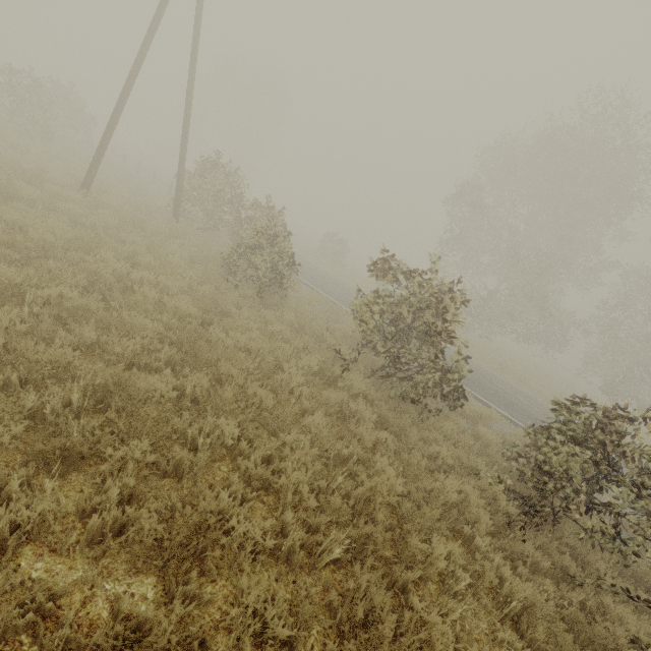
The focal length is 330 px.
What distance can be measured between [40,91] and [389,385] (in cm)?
2409

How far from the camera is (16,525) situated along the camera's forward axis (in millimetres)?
2586

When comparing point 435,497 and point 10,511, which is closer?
point 10,511

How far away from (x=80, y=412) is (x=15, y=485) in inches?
49.0

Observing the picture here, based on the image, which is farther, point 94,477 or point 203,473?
point 203,473

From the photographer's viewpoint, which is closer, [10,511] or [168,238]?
[10,511]

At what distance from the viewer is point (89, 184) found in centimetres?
1188

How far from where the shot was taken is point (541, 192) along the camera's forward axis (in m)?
23.5

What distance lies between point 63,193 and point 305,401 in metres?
10.5

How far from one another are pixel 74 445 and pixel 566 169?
28.1 m

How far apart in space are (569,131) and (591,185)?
4.03 metres

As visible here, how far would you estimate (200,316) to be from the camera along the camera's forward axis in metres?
7.25

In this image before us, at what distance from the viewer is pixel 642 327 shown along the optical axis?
70.3 feet

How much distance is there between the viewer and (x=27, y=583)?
2453 millimetres

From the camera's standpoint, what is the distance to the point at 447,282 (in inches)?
308

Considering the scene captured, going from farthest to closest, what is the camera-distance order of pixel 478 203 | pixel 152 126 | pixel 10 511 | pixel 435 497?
pixel 152 126 > pixel 478 203 > pixel 435 497 > pixel 10 511

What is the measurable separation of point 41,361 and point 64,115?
2669cm

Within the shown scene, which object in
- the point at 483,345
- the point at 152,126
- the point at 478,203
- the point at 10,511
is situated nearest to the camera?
the point at 10,511

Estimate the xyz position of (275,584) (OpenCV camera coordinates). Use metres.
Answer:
(-0.50, 2.59, 3.25)

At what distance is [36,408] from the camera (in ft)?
11.8

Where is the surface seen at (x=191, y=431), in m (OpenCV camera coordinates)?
(-1.70, 1.35, 4.12)

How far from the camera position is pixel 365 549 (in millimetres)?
3834
